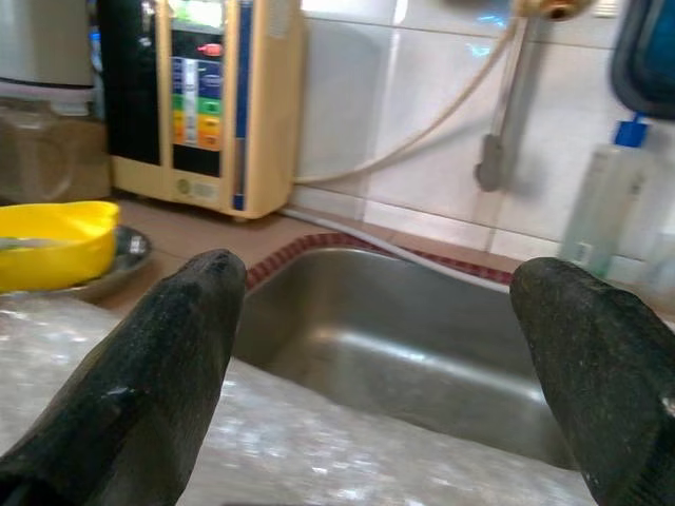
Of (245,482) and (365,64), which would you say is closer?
(245,482)

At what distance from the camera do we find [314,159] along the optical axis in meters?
0.65

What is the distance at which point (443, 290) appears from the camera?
54.8 cm

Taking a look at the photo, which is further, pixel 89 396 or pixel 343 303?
pixel 343 303

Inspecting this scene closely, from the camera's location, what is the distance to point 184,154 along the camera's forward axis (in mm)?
521

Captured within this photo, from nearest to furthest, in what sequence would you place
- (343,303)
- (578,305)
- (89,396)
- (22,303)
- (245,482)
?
(89,396)
(578,305)
(245,482)
(22,303)
(343,303)

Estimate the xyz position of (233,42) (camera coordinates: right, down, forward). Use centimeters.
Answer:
(-11.7, -22.9, 46.8)

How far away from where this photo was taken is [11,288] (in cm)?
29.5

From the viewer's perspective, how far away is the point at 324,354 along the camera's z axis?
22.25 inches

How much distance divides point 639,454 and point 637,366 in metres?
0.01

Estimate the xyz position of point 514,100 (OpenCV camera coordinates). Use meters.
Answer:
(0.223, -0.185, 0.529)

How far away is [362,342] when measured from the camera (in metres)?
0.59

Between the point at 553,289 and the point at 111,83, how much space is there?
590mm

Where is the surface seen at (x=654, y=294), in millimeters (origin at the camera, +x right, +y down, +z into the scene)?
(376, 57, 494)

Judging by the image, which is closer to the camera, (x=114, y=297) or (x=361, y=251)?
(x=114, y=297)

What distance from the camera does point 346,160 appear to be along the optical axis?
0.63m

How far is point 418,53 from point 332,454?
531 mm

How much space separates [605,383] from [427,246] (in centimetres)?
53.4

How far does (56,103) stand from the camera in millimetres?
475

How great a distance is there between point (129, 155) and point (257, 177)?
0.589 ft

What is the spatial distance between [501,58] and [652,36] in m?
0.15

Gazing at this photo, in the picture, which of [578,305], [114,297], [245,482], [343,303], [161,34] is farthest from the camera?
[343,303]

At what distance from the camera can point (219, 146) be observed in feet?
1.66
